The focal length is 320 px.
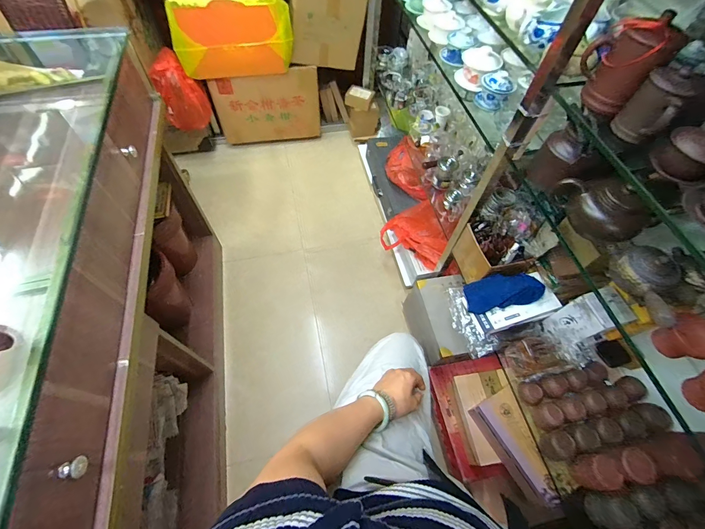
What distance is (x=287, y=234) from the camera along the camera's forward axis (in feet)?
5.135

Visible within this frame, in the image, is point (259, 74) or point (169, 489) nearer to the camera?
point (169, 489)

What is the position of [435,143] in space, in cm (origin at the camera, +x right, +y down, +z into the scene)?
(31.2, -45.1, 120.7)

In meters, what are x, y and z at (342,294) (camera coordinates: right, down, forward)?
(-0.043, 0.134, 1.419)

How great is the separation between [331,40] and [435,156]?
74.6 cm

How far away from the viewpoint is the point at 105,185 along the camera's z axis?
1.897 feet

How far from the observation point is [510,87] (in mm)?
778

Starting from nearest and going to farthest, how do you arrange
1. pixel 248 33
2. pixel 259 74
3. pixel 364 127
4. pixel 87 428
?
pixel 87 428, pixel 248 33, pixel 259 74, pixel 364 127

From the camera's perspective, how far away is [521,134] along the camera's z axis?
69.6 centimetres

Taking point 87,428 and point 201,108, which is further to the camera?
point 201,108

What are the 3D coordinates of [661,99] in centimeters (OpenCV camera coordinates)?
(43.8, -23.5, 45.8)

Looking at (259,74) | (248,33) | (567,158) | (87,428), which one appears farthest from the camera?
(259,74)

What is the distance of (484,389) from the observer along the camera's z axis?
0.983 m

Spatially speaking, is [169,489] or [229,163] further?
[229,163]

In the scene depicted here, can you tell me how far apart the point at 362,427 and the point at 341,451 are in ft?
0.228

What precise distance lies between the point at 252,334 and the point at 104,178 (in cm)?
85.0

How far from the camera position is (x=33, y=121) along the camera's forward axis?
5.665ft

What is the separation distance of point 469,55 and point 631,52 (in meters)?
0.422

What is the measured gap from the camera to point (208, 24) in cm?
127.4

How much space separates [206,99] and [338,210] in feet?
2.666

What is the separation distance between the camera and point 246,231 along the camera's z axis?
1.553m

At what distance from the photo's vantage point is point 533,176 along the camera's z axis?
0.727m

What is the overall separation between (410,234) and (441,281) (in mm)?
260
